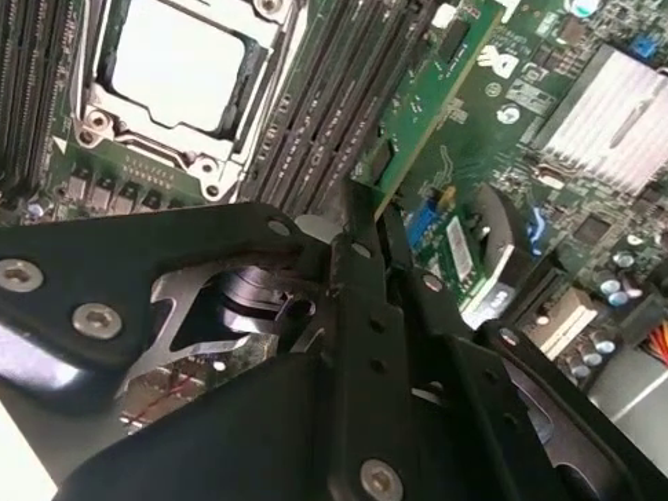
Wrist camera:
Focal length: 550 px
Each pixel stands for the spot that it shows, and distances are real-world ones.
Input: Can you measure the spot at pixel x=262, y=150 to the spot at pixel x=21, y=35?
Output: About 100mm.
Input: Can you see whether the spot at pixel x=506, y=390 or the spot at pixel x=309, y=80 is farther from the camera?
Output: The spot at pixel x=309, y=80.
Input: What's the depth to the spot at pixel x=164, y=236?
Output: About 96mm.
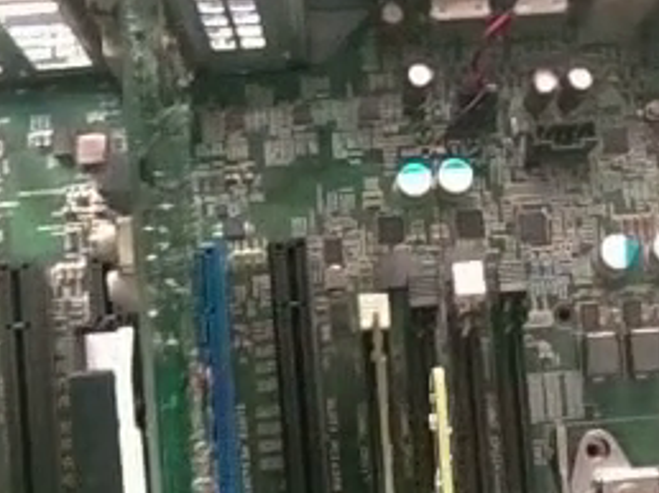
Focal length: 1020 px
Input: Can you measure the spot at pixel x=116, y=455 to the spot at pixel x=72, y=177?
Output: About 99mm.
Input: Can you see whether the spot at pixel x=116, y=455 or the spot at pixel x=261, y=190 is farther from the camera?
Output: The spot at pixel x=261, y=190.
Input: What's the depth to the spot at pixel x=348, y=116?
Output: About 247mm.
